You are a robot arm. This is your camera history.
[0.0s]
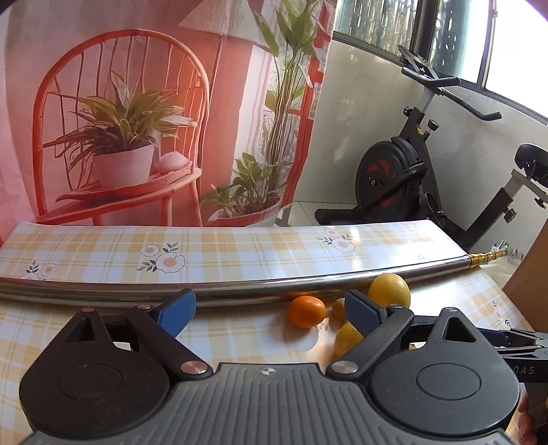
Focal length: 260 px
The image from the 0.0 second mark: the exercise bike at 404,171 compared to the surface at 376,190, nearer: The exercise bike at 404,171
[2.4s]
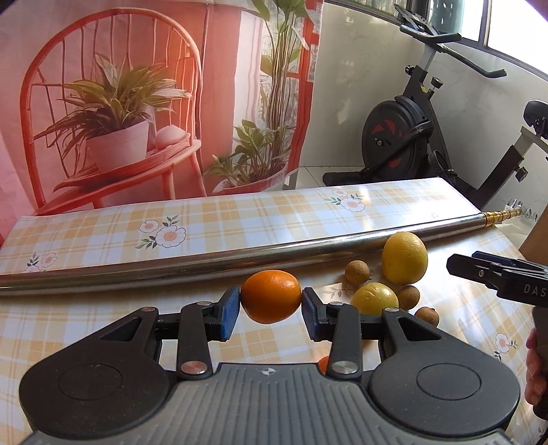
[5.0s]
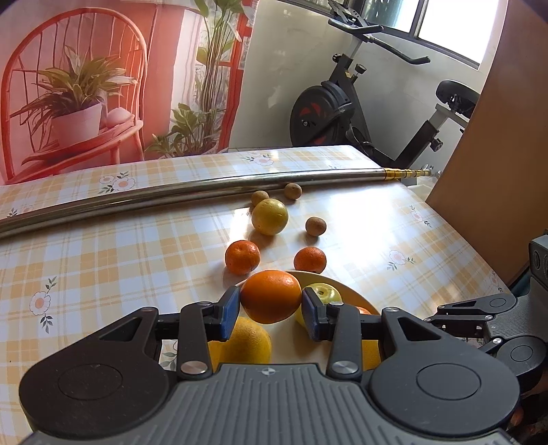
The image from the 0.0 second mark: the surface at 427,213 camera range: 74 cm
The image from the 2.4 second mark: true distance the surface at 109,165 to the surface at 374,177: 121 cm
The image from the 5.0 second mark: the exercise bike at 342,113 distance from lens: 108 cm
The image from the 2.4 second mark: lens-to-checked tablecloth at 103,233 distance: 29 cm
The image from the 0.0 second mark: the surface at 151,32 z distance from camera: 33 cm
